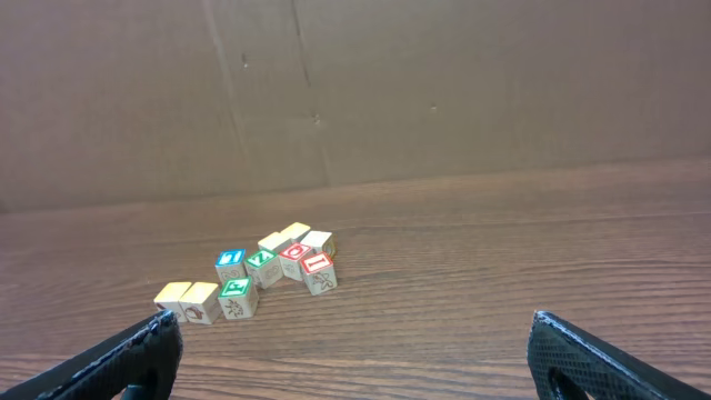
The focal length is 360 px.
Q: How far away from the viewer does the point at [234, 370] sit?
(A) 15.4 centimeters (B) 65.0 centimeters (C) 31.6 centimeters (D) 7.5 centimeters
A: C
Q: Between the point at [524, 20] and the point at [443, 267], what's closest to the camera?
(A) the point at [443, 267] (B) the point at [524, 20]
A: A
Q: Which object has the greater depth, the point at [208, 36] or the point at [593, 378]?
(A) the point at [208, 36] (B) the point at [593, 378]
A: A
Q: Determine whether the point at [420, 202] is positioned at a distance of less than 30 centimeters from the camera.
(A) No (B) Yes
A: A
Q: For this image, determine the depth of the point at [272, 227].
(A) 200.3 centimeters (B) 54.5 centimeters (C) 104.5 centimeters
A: B
